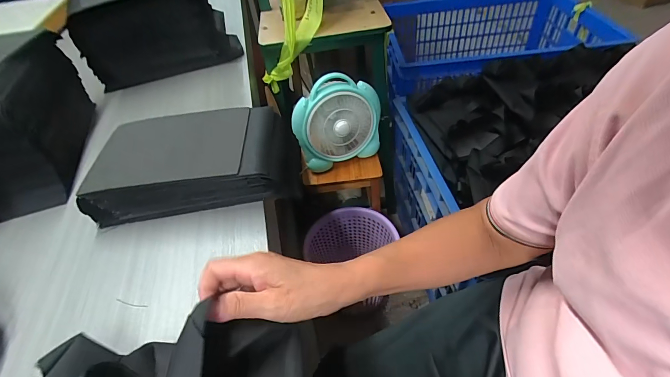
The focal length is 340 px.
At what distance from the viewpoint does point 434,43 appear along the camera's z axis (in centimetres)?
171.9

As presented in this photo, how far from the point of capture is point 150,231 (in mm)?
473

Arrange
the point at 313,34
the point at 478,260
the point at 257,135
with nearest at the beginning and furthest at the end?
the point at 478,260 < the point at 257,135 < the point at 313,34

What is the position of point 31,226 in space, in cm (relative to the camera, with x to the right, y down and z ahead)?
(-45.0, 5.6, 50.2)

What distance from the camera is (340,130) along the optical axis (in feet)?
2.885

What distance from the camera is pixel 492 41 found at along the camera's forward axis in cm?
170.5

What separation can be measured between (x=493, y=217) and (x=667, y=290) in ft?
0.556

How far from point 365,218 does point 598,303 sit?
804 mm

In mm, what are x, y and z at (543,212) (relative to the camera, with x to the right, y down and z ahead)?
(191, 22, 310)

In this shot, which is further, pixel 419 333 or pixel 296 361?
pixel 419 333

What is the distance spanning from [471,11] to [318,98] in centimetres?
119.9

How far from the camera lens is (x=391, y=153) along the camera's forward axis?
132.0 centimetres

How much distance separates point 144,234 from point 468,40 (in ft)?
5.729

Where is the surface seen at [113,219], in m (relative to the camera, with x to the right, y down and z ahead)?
(-0.311, 0.044, 0.475)

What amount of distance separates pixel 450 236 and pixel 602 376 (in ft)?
0.546

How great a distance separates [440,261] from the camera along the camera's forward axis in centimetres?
36.7

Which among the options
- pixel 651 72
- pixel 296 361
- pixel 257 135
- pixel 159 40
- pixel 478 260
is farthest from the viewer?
pixel 159 40

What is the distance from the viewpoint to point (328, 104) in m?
0.892

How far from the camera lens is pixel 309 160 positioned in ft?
3.019

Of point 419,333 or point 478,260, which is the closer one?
point 478,260

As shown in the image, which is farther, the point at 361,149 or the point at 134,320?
the point at 361,149

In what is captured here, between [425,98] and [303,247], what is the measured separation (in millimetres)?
552

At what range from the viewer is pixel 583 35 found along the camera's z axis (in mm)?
1356
